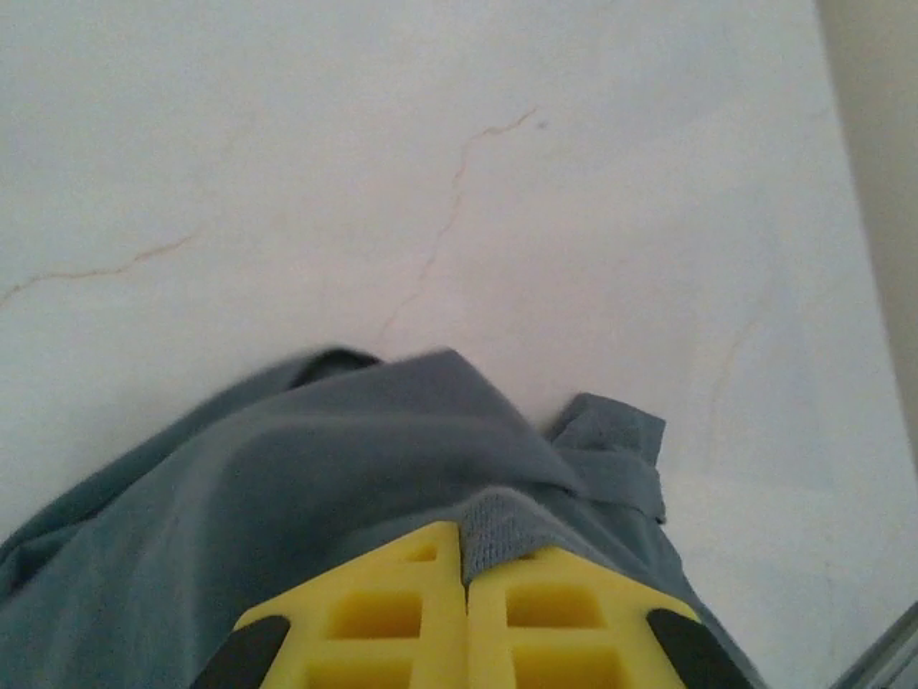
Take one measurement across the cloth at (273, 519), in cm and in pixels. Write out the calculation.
Real size ≈ 33.9 cm
Edges: (30, 521), (664, 518)
Size in pixels = sqrt((664 - 30)^2 + (521 - 518)^2) = 634 px
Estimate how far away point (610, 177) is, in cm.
39.3
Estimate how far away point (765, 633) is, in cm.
43.0
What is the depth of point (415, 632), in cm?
7.0
